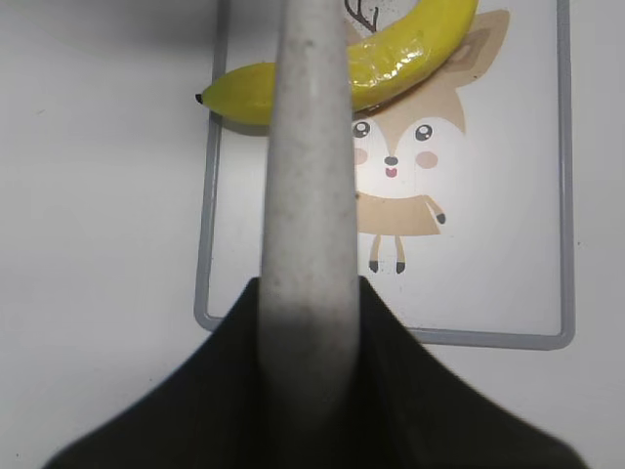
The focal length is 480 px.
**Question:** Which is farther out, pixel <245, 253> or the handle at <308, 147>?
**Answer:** pixel <245, 253>

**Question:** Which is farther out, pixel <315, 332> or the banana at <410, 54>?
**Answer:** the banana at <410, 54>

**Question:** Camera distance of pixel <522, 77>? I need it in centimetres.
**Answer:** approximately 29.6 centimetres

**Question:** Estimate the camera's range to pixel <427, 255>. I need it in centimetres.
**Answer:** approximately 28.5 centimetres

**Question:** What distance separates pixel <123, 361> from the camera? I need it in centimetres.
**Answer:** approximately 28.6 centimetres

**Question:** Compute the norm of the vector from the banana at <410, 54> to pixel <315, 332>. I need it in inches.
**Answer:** approximately 8.9 inches

